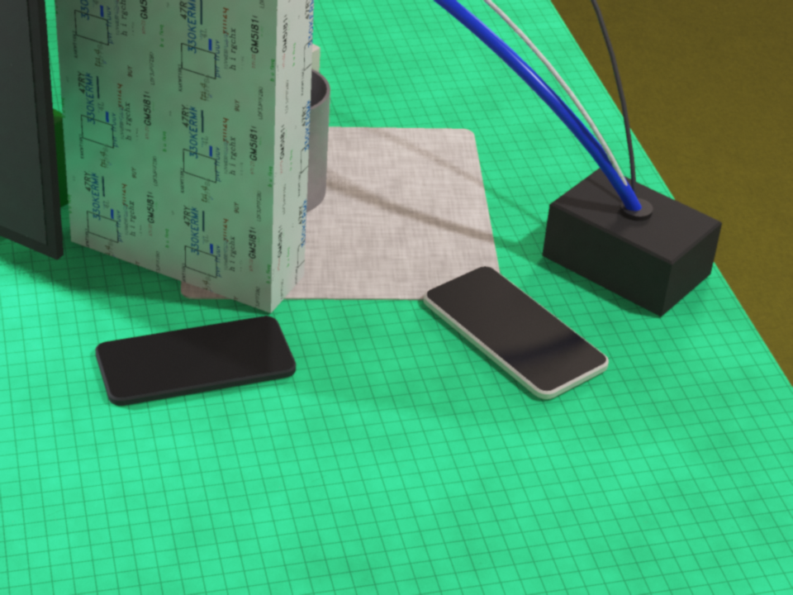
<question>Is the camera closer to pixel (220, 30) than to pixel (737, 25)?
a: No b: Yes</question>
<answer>b</answer>
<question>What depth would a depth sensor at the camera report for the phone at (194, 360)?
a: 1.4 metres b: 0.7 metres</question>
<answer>a</answer>
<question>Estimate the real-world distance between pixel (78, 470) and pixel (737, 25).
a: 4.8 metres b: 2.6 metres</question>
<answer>b</answer>
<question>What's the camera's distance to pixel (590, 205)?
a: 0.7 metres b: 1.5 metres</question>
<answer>b</answer>
